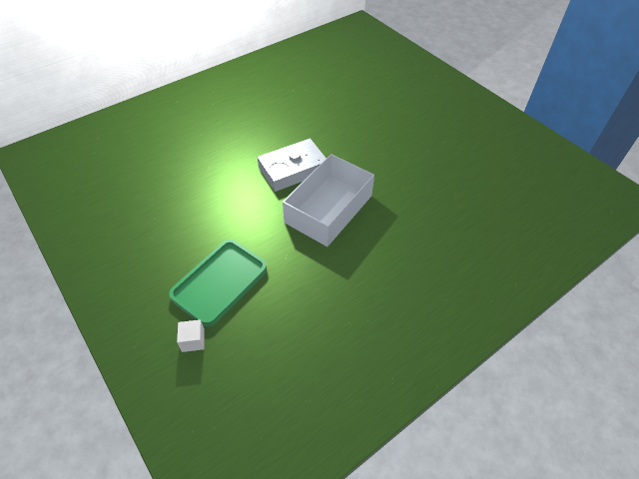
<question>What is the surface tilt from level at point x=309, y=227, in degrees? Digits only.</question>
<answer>90</answer>
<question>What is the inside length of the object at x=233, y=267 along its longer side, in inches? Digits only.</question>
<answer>6.8</answer>
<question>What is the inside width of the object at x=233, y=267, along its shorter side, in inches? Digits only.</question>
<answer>4.2</answer>
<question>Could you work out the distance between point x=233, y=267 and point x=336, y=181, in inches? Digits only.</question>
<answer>14.0</answer>
